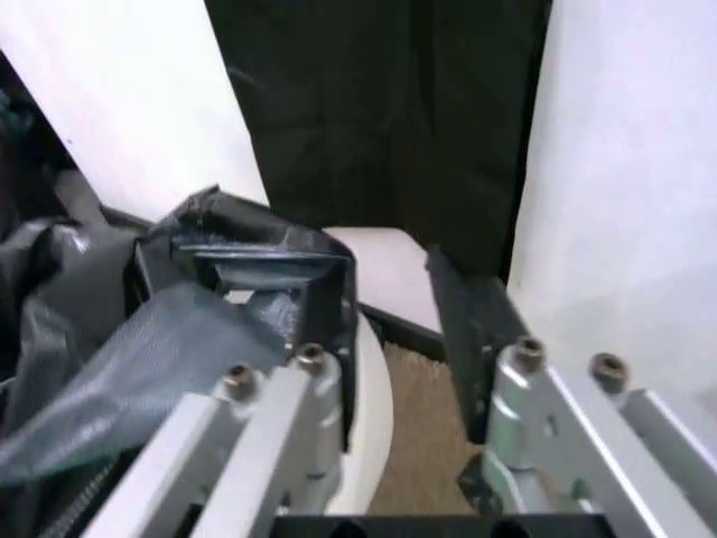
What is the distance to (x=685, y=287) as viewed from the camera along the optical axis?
349 mm

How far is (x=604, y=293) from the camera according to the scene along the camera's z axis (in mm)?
393

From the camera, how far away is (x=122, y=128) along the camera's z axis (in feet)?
2.10

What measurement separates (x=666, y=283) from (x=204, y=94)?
562 mm

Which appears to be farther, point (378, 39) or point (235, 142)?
point (235, 142)

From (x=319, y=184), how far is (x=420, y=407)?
0.31m

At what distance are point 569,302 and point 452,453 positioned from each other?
0.23 m

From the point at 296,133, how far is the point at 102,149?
54.7 centimetres

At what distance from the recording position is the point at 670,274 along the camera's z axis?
0.35 metres

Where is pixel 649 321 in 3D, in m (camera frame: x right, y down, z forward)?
(0.320, 0.040, 0.387)

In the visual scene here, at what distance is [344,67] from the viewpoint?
0.34 meters

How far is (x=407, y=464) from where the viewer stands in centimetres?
53.2

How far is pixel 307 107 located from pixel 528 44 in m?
0.22

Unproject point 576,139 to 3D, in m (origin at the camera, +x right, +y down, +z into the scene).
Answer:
(0.196, -0.087, 0.317)

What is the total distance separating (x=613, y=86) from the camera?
0.927 ft

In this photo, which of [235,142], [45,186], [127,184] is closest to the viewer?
[235,142]

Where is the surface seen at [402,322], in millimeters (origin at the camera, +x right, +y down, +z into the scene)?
(81, 62, 592)

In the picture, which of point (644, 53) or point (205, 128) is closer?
point (644, 53)

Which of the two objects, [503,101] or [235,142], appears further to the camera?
[235,142]

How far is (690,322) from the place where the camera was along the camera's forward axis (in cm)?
36.6

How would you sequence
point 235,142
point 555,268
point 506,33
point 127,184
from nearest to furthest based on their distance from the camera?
point 506,33
point 555,268
point 235,142
point 127,184

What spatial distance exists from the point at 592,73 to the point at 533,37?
0.283 ft

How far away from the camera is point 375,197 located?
1.434ft
